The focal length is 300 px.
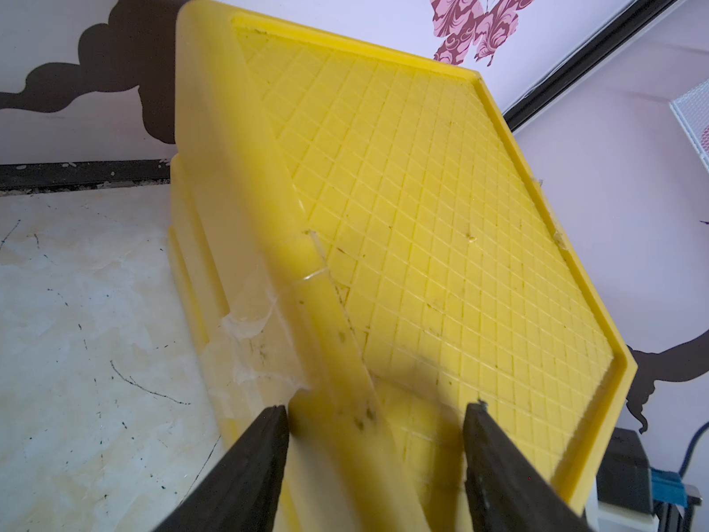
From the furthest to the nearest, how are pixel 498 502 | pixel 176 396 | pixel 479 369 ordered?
pixel 176 396 > pixel 479 369 > pixel 498 502

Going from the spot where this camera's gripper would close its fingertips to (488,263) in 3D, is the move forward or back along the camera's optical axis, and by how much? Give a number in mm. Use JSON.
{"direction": "forward", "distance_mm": 32}

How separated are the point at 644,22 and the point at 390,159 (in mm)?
668

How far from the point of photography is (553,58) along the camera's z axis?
1.685ft

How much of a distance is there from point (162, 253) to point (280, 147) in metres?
0.227

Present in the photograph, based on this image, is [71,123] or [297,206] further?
[71,123]

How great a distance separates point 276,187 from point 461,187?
0.310 ft

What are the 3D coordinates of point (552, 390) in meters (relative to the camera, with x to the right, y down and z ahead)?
(0.084, 0.049, 0.123)

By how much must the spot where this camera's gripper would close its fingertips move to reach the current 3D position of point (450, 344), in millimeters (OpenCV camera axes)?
(28, -22, 4)

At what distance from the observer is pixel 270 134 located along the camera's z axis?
0.279 ft

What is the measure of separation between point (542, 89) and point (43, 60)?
2.391 feet

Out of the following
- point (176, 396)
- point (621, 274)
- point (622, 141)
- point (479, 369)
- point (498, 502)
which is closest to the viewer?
point (498, 502)

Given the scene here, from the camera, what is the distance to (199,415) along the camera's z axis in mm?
243

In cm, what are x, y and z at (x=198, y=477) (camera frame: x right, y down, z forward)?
(-11.5, 14.6, 23.2)

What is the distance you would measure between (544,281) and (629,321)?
0.602 metres

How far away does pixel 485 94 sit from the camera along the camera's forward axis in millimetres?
189

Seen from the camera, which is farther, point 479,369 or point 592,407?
point 592,407

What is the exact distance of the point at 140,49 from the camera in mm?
226

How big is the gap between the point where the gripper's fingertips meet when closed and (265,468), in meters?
0.033

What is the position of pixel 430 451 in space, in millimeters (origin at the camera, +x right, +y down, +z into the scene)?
(21, 48, 83)

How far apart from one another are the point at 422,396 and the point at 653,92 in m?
0.686

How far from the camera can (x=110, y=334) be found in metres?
0.232

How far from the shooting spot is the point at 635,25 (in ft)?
1.511

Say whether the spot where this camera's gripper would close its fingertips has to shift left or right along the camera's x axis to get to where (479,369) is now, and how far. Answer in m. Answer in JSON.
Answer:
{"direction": "right", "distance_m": 0.040}

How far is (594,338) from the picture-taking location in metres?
0.159

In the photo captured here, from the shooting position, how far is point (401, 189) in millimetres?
116

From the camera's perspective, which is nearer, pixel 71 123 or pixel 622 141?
pixel 71 123
